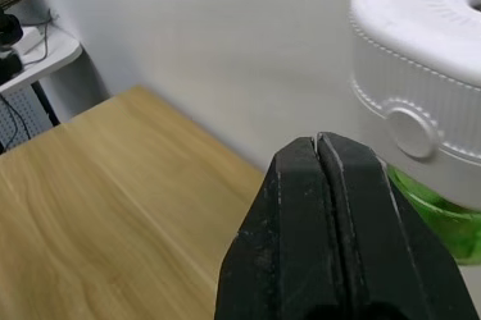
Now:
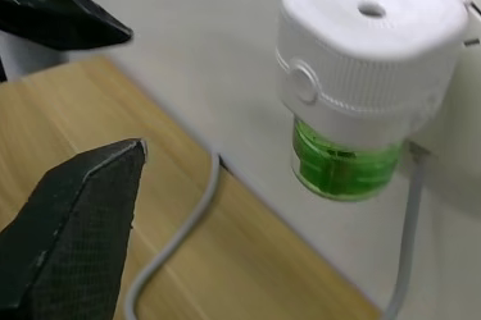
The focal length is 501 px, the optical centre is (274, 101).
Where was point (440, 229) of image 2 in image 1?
out of view
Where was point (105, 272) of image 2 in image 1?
on the gripper
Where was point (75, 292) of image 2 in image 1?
on the gripper
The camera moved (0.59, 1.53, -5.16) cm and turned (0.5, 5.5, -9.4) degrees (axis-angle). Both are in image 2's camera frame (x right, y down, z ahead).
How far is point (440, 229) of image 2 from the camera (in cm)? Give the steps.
In image 1: out of view, so can't triangulate
Estimated depth ≈ 27.6 cm
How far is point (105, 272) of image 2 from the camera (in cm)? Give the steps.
In image 1: it moves with the camera, so can't triangulate
Estimated depth ≈ 8.1 cm
